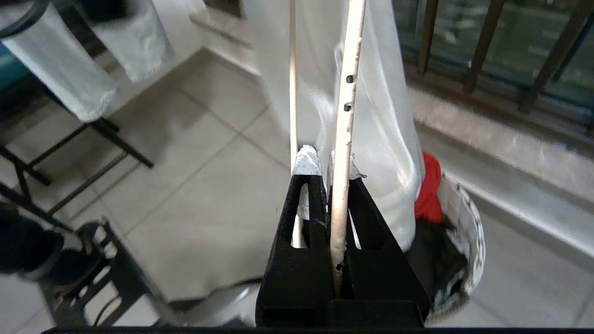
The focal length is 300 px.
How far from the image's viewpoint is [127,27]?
0.853 m

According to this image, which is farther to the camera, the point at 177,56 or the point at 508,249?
the point at 177,56

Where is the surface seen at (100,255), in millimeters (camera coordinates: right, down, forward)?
(-358, 157, 539)

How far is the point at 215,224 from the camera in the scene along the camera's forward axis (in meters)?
1.115

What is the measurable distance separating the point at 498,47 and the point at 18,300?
5.863ft

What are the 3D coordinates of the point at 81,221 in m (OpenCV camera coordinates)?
(-0.939, 0.231, 1.289)

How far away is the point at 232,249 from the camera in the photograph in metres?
1.048

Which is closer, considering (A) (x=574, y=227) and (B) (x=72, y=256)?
(B) (x=72, y=256)

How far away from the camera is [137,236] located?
1.176 metres

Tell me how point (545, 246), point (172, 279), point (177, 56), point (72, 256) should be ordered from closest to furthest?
point (72, 256) < point (545, 246) < point (172, 279) < point (177, 56)

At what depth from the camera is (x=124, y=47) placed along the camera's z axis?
2.877 ft

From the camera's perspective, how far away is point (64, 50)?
72.6 centimetres

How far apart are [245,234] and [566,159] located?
0.906 meters

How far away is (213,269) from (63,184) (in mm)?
949

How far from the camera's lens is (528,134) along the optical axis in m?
0.685

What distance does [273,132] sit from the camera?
1265 millimetres

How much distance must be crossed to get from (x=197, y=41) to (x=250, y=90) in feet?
1.485

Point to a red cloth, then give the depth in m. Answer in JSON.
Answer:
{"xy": [429, 192], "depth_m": 0.604}
